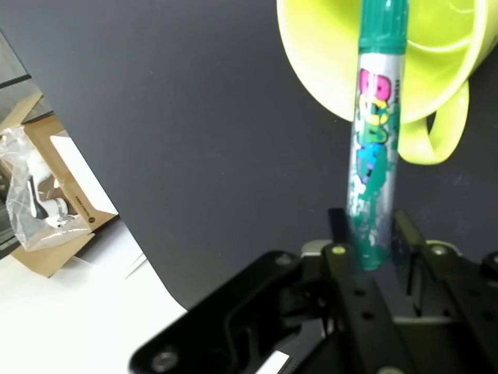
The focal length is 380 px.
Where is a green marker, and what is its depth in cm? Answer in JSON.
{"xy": [382, 41], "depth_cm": 14.1}
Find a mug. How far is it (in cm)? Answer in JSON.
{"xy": [456, 27], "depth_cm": 21.4}
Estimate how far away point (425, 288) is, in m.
0.125
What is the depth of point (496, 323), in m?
0.086
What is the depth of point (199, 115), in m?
0.412
